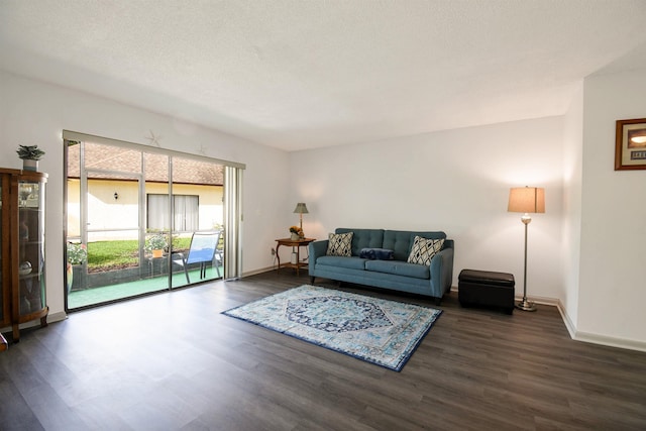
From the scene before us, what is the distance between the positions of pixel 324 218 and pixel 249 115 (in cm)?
261

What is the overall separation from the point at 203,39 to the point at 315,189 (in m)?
3.98

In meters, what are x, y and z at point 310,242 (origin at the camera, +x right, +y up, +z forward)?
(-0.23, -0.50, 5.34)

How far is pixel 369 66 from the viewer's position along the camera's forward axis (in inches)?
103

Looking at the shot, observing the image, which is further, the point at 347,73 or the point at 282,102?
the point at 282,102

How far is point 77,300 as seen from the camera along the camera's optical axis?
3768mm

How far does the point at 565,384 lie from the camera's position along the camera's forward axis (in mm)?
2039

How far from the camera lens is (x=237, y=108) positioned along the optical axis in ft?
12.3

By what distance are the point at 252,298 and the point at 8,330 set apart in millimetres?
2401

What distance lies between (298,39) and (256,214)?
3.83 meters

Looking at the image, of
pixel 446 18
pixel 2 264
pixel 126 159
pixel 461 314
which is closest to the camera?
pixel 446 18

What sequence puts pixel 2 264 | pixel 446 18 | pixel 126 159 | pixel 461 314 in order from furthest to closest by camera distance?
1. pixel 126 159
2. pixel 461 314
3. pixel 2 264
4. pixel 446 18

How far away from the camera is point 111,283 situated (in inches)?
176

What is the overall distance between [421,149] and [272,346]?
12.6 feet

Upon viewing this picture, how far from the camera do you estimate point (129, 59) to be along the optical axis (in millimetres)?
2531

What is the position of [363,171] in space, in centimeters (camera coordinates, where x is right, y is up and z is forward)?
(77, 84, 544)

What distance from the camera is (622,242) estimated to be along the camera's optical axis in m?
2.64

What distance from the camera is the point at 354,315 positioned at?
336 cm

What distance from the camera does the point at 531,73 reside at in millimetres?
2732

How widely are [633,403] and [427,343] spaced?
4.30 ft

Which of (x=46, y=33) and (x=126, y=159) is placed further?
(x=126, y=159)

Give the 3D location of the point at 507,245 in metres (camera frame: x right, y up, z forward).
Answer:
(2.65, -0.44, 4.15)

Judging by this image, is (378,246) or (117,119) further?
(378,246)
